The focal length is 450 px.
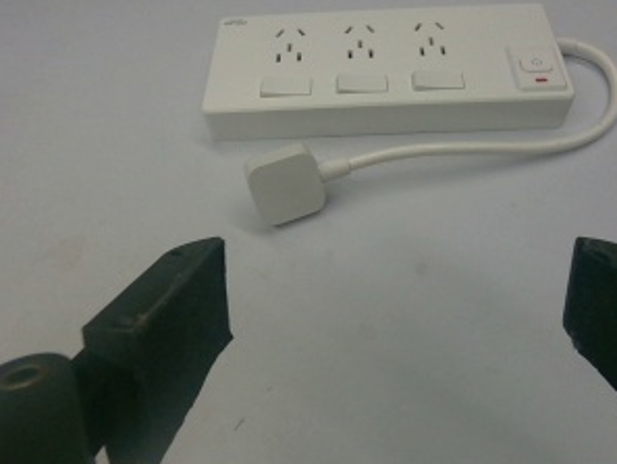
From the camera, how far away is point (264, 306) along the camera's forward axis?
0.225m

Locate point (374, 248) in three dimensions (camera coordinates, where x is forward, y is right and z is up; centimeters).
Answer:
(23.3, 3.5, -0.9)

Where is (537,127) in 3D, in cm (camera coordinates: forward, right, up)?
(25.7, 13.7, 6.2)

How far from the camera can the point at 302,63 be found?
273 millimetres

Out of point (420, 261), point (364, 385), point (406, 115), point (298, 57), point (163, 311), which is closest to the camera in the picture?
point (163, 311)

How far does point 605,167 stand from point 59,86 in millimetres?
356

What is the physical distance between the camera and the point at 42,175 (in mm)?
288

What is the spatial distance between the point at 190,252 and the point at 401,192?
17.6cm

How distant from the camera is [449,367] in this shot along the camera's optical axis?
0.649 ft

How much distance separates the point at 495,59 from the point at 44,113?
0.953 feet

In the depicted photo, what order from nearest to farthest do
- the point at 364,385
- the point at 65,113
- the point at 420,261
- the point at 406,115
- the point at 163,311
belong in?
the point at 163,311, the point at 364,385, the point at 420,261, the point at 406,115, the point at 65,113

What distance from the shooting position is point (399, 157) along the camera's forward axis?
0.781 feet

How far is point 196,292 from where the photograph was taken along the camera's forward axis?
0.085m

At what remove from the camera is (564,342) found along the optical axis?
196 mm

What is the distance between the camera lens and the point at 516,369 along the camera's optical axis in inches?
7.60

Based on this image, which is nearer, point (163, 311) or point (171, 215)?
point (163, 311)

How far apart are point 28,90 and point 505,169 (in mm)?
321

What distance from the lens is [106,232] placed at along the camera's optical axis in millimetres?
260

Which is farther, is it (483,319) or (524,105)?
(524,105)

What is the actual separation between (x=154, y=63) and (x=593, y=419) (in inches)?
13.26

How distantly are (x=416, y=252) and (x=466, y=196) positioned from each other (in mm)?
45

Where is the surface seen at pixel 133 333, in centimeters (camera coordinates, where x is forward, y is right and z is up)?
(6.7, -2.5, -1.5)

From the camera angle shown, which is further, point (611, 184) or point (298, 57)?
point (298, 57)
